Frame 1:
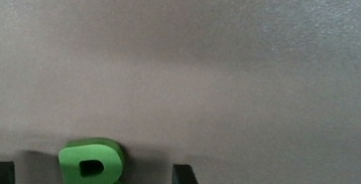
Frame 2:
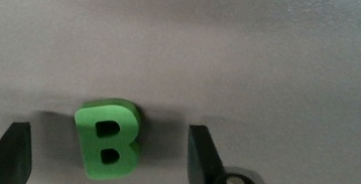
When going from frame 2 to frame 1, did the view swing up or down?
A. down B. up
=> B
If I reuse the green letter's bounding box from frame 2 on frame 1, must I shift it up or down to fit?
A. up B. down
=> B
